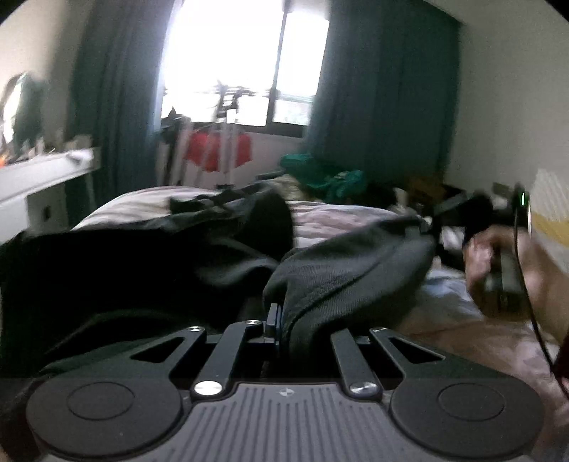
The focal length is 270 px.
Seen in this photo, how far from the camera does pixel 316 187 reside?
1.627 m

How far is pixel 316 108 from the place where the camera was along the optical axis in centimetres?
171.4

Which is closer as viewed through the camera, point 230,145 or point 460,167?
point 230,145

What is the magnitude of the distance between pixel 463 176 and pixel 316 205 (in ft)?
6.120

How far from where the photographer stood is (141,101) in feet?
4.959

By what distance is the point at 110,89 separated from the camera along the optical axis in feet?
4.683

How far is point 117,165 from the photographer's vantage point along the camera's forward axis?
1.649 meters

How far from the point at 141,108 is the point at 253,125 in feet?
2.934

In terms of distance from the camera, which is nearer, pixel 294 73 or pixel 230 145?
pixel 230 145

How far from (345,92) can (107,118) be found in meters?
1.832

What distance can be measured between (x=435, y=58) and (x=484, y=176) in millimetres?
1142

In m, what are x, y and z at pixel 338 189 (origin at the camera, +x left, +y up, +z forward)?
(-0.313, 0.355, 1.566)

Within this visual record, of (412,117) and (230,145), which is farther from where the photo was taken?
(412,117)

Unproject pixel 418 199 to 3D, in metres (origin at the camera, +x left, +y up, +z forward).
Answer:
(-1.005, 0.374, 1.831)

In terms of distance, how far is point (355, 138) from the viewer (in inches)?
72.09

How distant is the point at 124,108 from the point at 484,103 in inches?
112.12

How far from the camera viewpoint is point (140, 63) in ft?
4.579

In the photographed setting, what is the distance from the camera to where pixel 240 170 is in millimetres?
1751

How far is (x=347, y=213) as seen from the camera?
0.757m

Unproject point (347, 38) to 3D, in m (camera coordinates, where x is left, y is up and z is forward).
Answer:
(-0.460, 1.592, 1.498)

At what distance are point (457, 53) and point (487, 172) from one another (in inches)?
49.39
